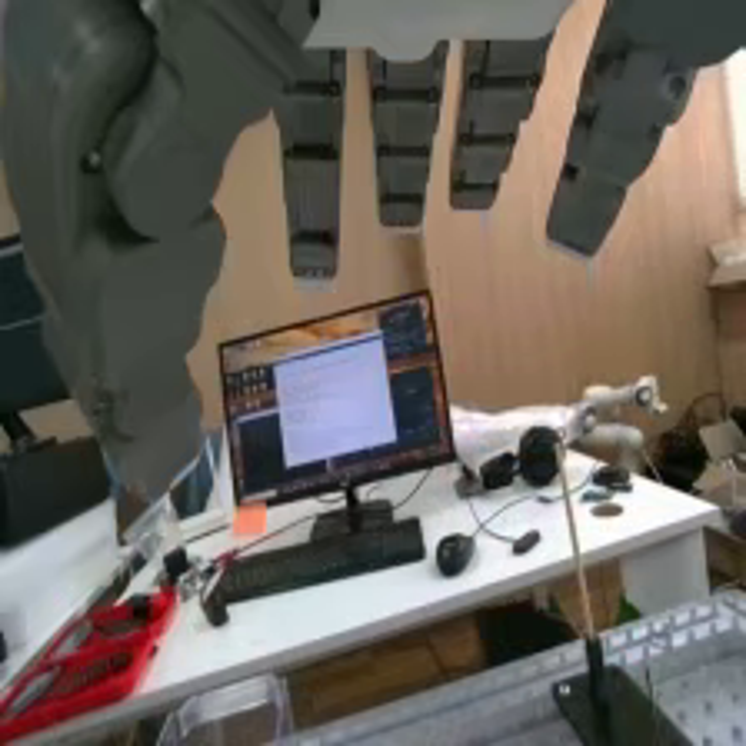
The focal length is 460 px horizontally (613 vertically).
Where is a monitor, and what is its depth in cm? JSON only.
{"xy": [348, 401], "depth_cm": 109.7}
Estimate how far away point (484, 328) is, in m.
2.66
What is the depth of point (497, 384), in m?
2.68
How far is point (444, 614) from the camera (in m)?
0.74
